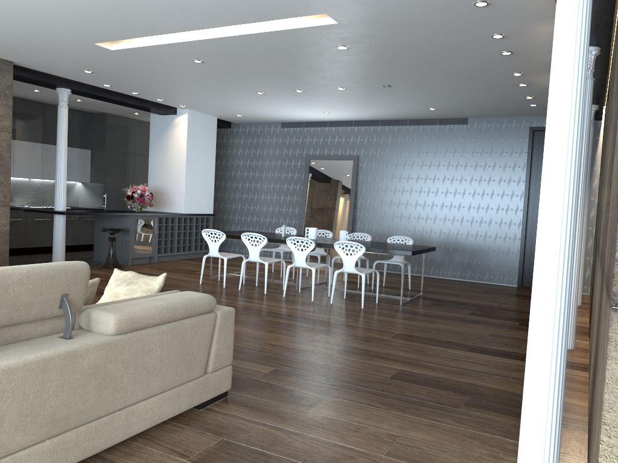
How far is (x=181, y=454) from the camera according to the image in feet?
8.77

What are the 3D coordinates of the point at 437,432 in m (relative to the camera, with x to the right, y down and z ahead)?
(0.74, 1.17, 3.10)

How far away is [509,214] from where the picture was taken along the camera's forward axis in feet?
31.2

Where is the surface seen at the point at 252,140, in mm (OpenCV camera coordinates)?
(-1265, -2050, 12003)

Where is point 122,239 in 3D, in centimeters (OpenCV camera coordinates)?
(-334, 15, 957)

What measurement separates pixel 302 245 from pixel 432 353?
272 centimetres

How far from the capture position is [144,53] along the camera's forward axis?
257 inches

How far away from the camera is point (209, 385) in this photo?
326cm

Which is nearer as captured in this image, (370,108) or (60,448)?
(60,448)

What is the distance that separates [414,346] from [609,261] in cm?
301

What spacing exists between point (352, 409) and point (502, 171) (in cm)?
727

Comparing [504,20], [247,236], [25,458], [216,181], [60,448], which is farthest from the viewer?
[216,181]

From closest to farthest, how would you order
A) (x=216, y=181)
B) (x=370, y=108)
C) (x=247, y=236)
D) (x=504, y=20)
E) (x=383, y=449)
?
(x=383, y=449) → (x=504, y=20) → (x=247, y=236) → (x=370, y=108) → (x=216, y=181)

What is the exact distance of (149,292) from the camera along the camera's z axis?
11.4 ft

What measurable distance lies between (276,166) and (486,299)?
5.62m

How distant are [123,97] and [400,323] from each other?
6480 mm

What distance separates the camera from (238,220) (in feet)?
40.2

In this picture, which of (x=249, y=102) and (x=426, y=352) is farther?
(x=249, y=102)

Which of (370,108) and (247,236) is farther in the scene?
(370,108)

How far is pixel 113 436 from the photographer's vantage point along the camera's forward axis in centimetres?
261

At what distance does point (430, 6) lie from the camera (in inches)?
178

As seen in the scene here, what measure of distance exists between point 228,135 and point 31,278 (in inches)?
404

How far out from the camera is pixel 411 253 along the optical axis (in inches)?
271
